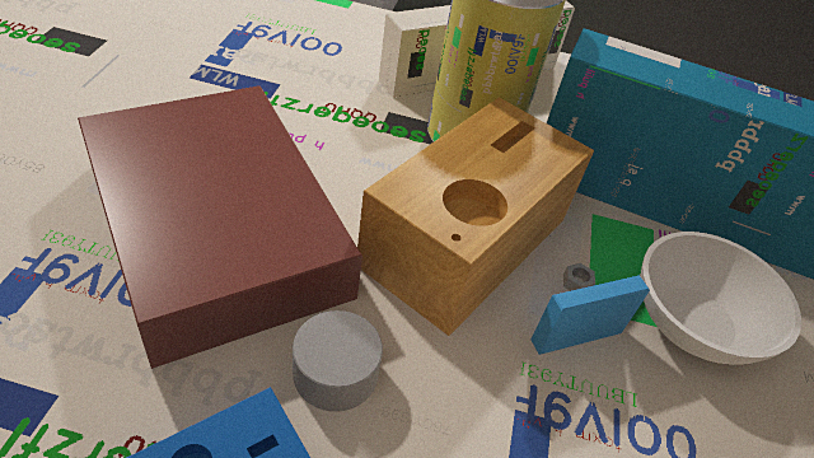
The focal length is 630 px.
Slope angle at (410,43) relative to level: 90°
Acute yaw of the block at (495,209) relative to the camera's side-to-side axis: 50°
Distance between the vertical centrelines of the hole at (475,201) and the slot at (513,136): 0.063 m
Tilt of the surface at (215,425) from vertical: 90°
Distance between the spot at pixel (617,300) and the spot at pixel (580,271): 0.055 m
